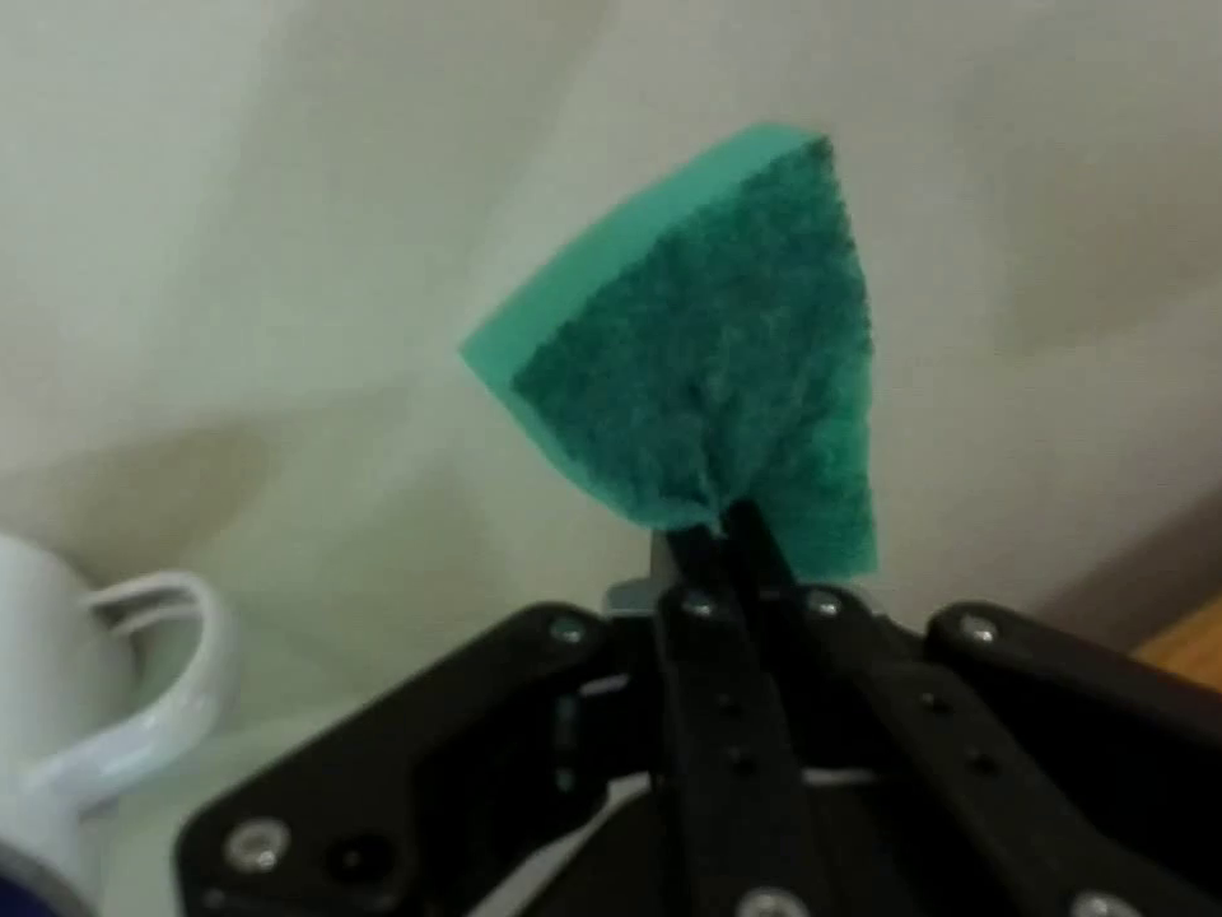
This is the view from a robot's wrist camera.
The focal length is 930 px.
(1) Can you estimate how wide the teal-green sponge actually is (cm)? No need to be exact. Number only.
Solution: 5
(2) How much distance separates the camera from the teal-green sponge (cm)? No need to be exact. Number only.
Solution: 14
